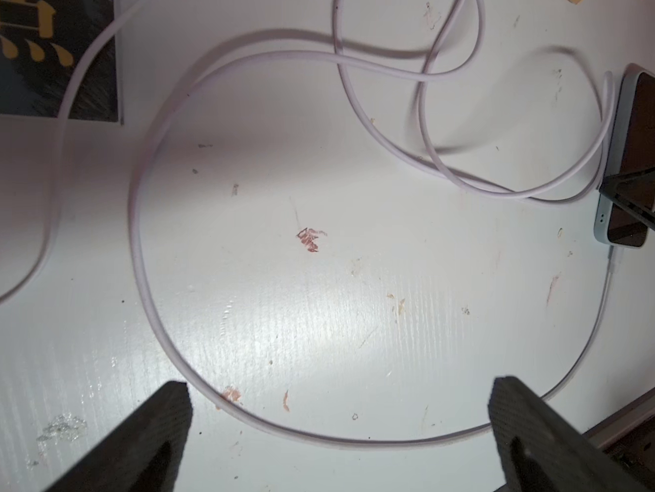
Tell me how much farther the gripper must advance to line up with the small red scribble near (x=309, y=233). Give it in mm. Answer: about 103 millimeters
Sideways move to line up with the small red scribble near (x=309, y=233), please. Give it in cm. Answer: left by 1.8 centimeters
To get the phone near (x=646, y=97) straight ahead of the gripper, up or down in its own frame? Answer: up
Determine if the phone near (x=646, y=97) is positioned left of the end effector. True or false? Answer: false
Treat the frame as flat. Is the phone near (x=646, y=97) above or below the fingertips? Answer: above
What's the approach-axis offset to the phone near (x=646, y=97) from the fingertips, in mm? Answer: about 250 millimeters
